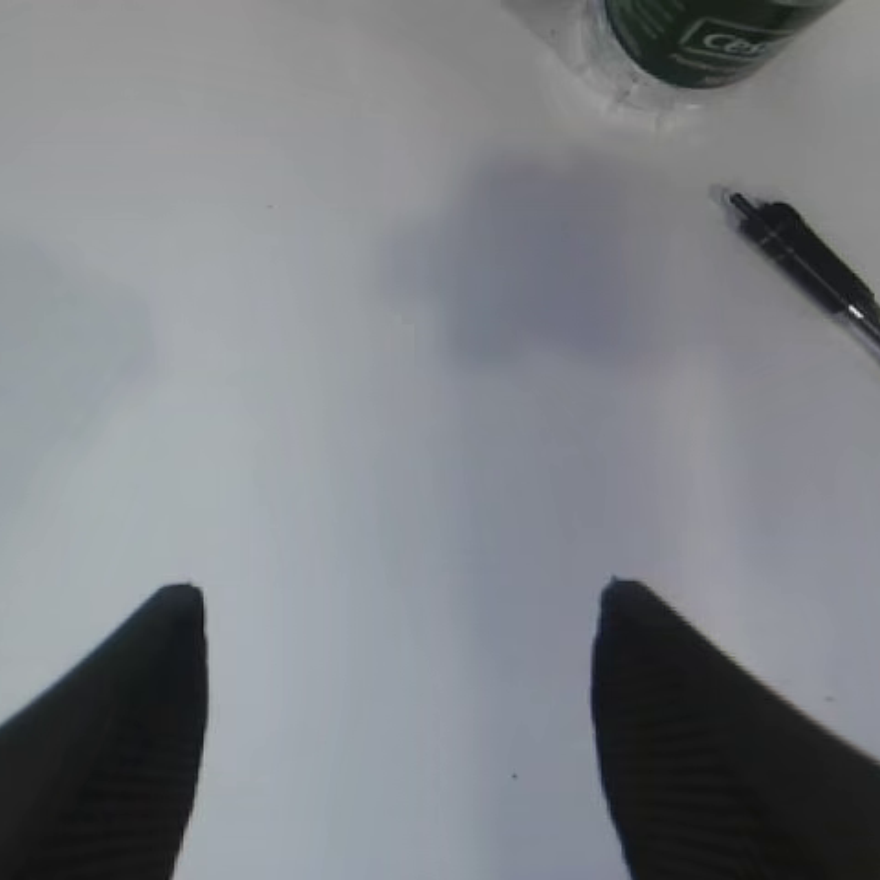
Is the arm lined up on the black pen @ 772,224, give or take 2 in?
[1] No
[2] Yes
1
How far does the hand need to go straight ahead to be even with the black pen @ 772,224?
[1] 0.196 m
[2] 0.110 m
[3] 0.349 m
1
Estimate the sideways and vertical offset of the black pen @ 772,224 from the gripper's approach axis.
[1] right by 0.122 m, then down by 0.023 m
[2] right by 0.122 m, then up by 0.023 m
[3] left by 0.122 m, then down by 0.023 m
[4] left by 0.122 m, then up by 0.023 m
2
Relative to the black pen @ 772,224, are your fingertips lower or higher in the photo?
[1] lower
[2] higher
1
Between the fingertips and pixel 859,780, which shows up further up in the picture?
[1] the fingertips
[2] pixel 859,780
1
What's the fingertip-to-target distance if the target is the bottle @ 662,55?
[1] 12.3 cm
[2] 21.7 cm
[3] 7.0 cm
2
